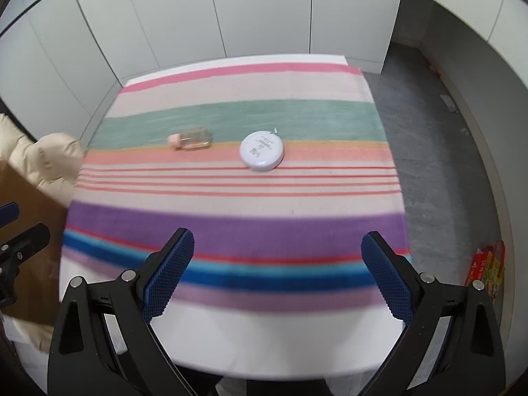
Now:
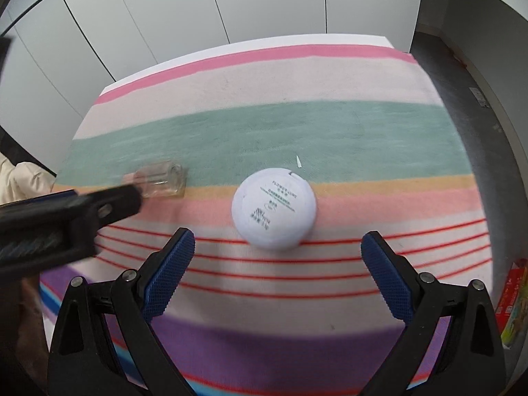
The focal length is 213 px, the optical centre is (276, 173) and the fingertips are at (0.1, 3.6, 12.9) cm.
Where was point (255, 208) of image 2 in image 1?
[252, 148]
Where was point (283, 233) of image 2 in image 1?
[266, 160]
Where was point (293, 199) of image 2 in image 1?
[272, 144]
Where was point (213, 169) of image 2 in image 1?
[227, 133]
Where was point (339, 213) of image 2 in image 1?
[296, 154]
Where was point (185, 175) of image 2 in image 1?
[210, 137]
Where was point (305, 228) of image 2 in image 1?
[277, 158]
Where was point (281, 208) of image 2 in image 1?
[265, 148]
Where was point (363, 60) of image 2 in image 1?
[322, 74]
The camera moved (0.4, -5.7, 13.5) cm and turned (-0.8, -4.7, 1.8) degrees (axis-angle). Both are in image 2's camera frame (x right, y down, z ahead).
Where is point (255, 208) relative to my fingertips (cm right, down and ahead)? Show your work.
Same point in image 1: (252, 148)
Lens distortion: small
Without the rotation = (252, 148) rotated by (0.8, 4.7, -1.8) degrees = (269, 146)
Disparity in y = 146 - 208 = -62 px
Pixels from centre = 146 - 173 = -27 px
Depth = (focal length * move down - pixels from centre * move ahead) / disparity = (213 * (-5.7) - (-27) * 13.5) / (-62) = (-1214.1 - (-364.5)) / (-62) = -849.6 / (-62) = 13.7 cm
Right of the camera = (x - centre x) * depth / focal length = (255 - 276) * 13.7 / 213 = -1.4 cm
Down from the camera = (y - centre y) * depth / focal length = (208 - 173) * 13.7 / 213 = 2.3 cm
Offset = (right, down, depth) - fingertips = (-1.4, 2.3, 13.7) - (0.1, 3.6, 12.9) = (-1.5, -1.3, 0.8) cm
Would closing now pinch that exact spot? maybe
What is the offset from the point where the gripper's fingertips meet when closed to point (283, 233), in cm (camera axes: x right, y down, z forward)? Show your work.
Same point in image 1: (266, 160)
Lens distortion: small
Without the rotation = (266, 160) rotated by (0.8, 4.7, -1.8) degrees = (283, 157)
Disparity in y = 157 - 233 = -76 px
Pixels from centre = 157 - 173 = -16 px
Depth = (focal length * move down - pixels from centre * move ahead) / disparity = (213 * (-5.7) - (-16) * 13.5) / (-76) = (-1214.1 - (-216)) / (-76) = -998.1 / (-76) = 13.1 cm
Right of the camera = (x - centre x) * depth / focal length = (283 - 276) * 13.1 / 213 = 0.4 cm
Down from the camera = (y - centre y) * depth / focal length = (233 - 173) * 13.1 / 213 = 3.7 cm
Offset = (right, down, depth) - fingertips = (0.4, 3.7, 13.1) - (0.1, 3.6, 12.9) = (0.3, 0.1, 0.2) cm
Would closing now pinch that exact spot? yes
